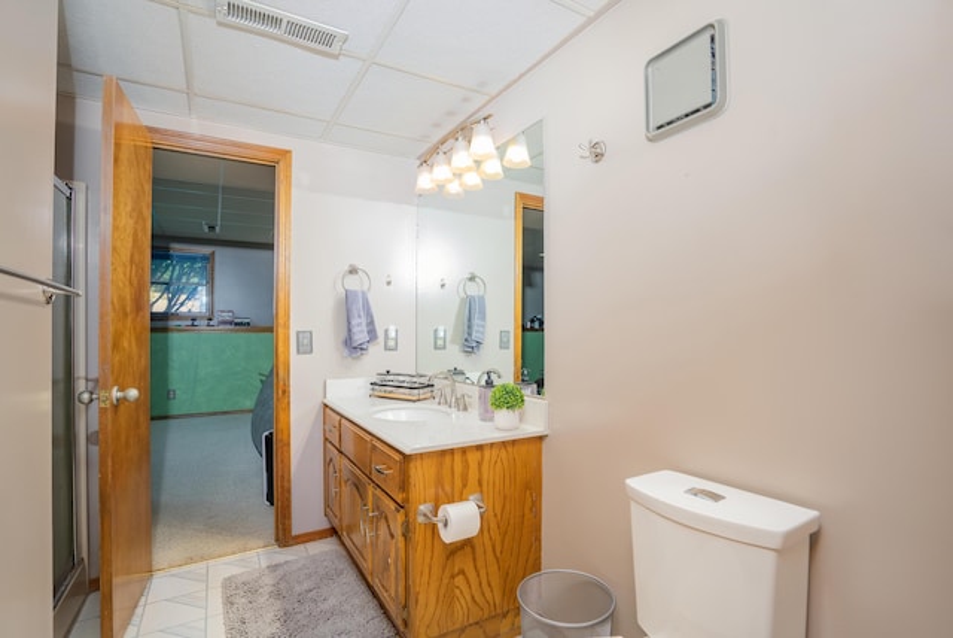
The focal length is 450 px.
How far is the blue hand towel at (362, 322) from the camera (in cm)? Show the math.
Edges: (360, 289), (360, 355)
Actual size ≈ 37.5 cm
Size in pixels = 355 - 289 = 66 px
Distance = focal length × actual size / size in pixels = 450 × 37.5 / 66 = 255.7 cm
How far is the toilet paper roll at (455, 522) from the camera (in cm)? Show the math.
Edges: (435, 522), (481, 522)
Actual size ≈ 14.9 cm
Size in pixels = 481 - 435 = 46 px
Distance = focal length × actual size / size in pixels = 450 × 14.9 / 46 = 145.8 cm
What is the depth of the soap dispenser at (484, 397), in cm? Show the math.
Edges: (492, 368), (482, 421)
Actual size ≈ 23.0 cm
Size in pixels = √((492 - 482)² + (421 - 368)²) = 54 px
Distance = focal length × actual size / size in pixels = 450 × 23.0 / 54 = 191.7 cm
